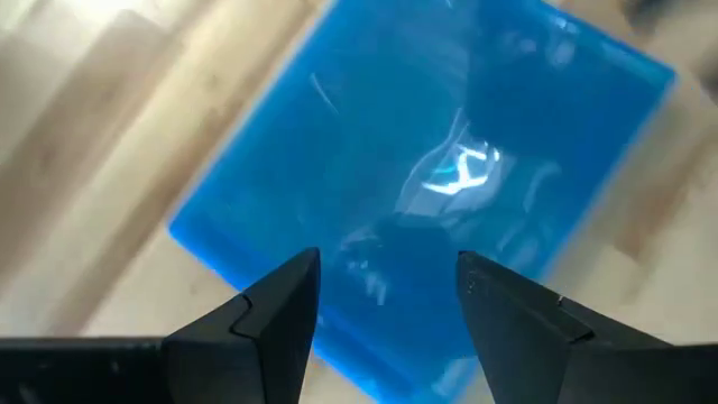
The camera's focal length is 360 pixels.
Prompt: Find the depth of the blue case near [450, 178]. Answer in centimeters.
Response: 15.7 cm

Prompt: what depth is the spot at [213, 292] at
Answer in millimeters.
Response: 162 mm

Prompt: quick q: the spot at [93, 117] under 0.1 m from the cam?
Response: no

